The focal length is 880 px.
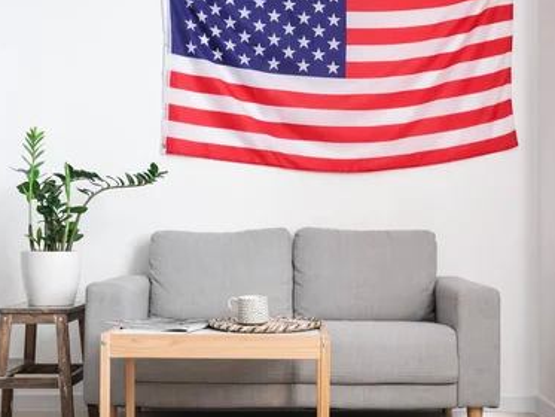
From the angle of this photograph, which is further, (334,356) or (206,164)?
(206,164)

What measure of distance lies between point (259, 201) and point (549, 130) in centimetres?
142

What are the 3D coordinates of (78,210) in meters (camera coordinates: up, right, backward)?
(-0.01, -0.84, -3.78)

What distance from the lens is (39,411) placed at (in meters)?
4.16

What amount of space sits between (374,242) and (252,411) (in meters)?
1.00

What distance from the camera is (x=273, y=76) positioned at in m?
4.27

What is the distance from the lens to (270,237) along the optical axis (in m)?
3.99

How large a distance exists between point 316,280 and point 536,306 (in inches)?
44.3

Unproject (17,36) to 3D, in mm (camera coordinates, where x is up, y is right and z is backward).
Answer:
(821, -1242, -4284)

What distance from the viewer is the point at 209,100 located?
425 cm

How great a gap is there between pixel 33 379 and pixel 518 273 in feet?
7.44

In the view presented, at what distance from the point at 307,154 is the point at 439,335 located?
128cm

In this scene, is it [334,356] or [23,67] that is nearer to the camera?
[334,356]

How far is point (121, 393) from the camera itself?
3373mm

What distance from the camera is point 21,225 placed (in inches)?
168

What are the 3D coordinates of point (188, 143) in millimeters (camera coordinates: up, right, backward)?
(309, -425, -4235)

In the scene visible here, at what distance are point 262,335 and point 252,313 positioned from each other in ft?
0.53

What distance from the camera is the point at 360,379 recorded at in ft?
10.9

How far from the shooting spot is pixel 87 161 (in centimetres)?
427

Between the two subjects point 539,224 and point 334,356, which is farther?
point 539,224

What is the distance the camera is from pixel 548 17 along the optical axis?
162 inches
